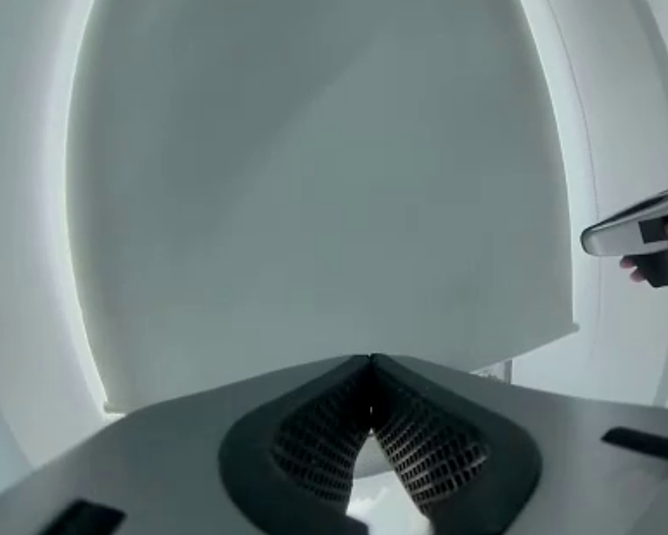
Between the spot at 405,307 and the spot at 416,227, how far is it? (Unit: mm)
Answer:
Roughly 110 millimetres in a straight line.
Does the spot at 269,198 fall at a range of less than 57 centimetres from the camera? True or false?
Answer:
true
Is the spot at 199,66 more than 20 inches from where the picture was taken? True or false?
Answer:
false
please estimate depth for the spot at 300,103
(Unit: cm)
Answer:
That's 28.3 centimetres.
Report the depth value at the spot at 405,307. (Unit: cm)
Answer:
About 34.9 centimetres from the camera.
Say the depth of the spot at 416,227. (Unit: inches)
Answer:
About 13.0 inches.
